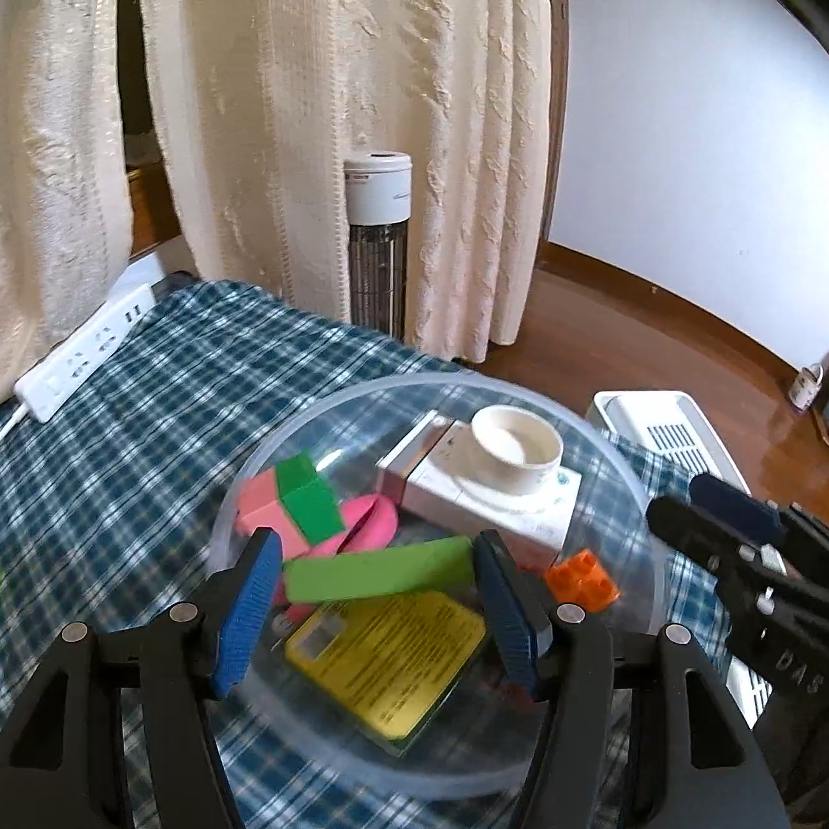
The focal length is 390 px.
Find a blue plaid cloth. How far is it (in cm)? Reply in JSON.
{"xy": [94, 507], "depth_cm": 21.5}
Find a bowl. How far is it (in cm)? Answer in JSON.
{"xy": [477, 743], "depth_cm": 13.0}
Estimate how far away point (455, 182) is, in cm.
79.8
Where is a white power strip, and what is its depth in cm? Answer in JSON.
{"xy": [52, 381], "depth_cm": 27.5}
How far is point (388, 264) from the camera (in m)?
0.579
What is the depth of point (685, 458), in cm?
38.8
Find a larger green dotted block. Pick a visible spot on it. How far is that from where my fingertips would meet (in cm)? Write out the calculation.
Where the fingertips would meet: at (374, 534), depth ≈ 13.1 cm
Larger green dotted block: at (307, 499), depth ≈ 16.6 cm
Ahead = object depth − fingertip depth = 16.6 − 13.1 = 3.5 cm
Right of the fingertips ≈ -2.9 cm
Down from the fingertips ≈ -0.6 cm
Distance = √(ahead² + right² + down²) = √(3.5² + (-2.9)² + (-0.6)²) = 4.6 cm
